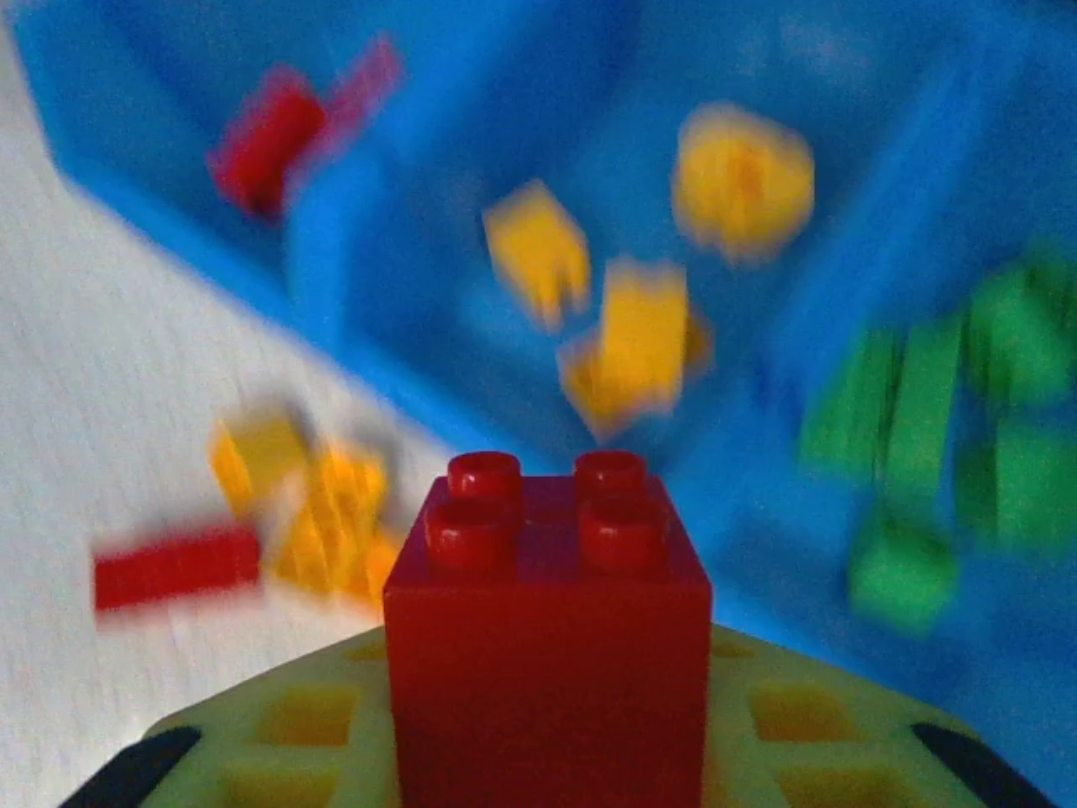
Question: In this photo, which way should my eyes move to go from the small yellow lego @ (535, 243) to the green lego @ (902, 568), left or right?
Answer: right

Question: If the camera faces along -z, as in OpenGL, which would have the smaller z coordinate, the red lego @ (547, 598) or the small yellow lego @ (535, 243)?
Answer: the small yellow lego

Question: If you cut out the green lego @ (902, 568) and the red lego @ (547, 598) and pasted them in a row keeping their left-to-right order, which would be leftmost, the green lego @ (902, 568) or the red lego @ (547, 598)?
Answer: the red lego

Question: If pixel rows were numbered from the bottom of the photo upward, which of the small yellow lego @ (535, 243) or the red lego @ (547, 598) would sit on a lower-numbered row?
Answer: the red lego

Question: Applying a synthetic depth-of-field filter focused right near the lens, which would lose less detail, the small yellow lego @ (535, 243) or the red lego @ (547, 598)?
Answer: the red lego

